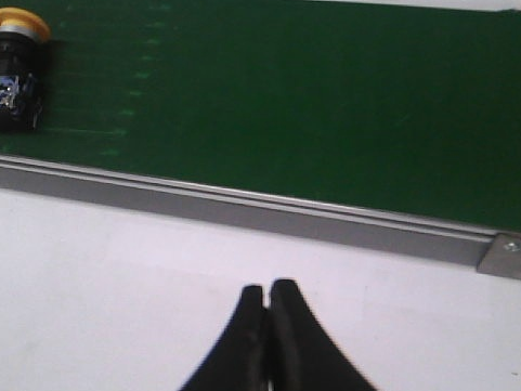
To center on the dark green conveyor belt at [474, 117], the arm must translate right.
Looking down the gripper's axis, the fingertips are behind the dark green conveyor belt at [474, 117] by 21.1 cm.
